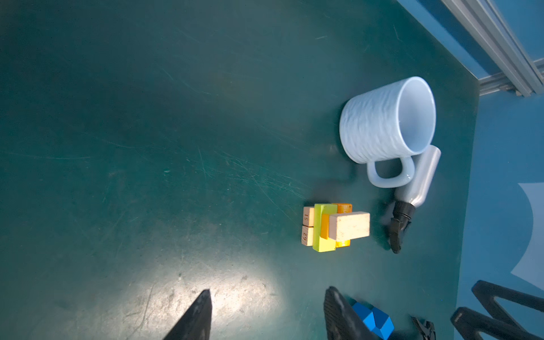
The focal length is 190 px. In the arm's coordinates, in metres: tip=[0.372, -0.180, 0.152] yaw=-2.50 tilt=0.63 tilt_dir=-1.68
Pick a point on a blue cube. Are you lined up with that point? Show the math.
Blue cube: at (367, 314)
Spot straight below the gripper: (211, 234)
Offset right in the image ≈ 0.246 m
Offset up in the image ≈ -0.147 m
Image right, in the arm's axes = (cos(yaw), sin(yaw)) = (cos(-2.50), sin(-2.50)) = (-0.801, -0.598)
Image up, in the arm's axes = (-sin(yaw), cos(yaw)) = (0.598, -0.801)
Move = offset right × image right + offset up × image up = 0.246 × (-0.801, -0.598) + (-0.147) × (0.598, -0.801) = (-0.285, -0.029) m
Goal = tip + move = (0.372, -0.180) + (-0.285, -0.029) = (0.087, -0.209) m
Distance to move = √((-0.285)² + (-0.029)²) = 0.286 m
Lined up (within 0.02 m)? 0.286 ≥ 0.02, so no
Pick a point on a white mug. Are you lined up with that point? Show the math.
White mug: at (388, 119)
Spot straight below the gripper: (211, 234)
Offset right in the image ≈ 0.194 m
Offset up in the image ≈ 0.125 m
Image right, in the arm's axes = (cos(yaw), sin(yaw)) = (cos(-2.50), sin(-2.50)) = (-0.801, -0.598)
Image up, in the arm's axes = (-sin(yaw), cos(yaw)) = (0.598, -0.801)
Move = offset right × image right + offset up × image up = 0.194 × (-0.801, -0.598) + 0.125 × (0.598, -0.801) = (-0.081, -0.216) m
Goal = tip + move = (0.372, -0.180) + (-0.081, -0.216) = (0.291, -0.396) m
Distance to move = √((-0.081)² + (-0.216)²) = 0.231 m
Lined up (within 0.02 m)? 0.231 ≥ 0.02, so no
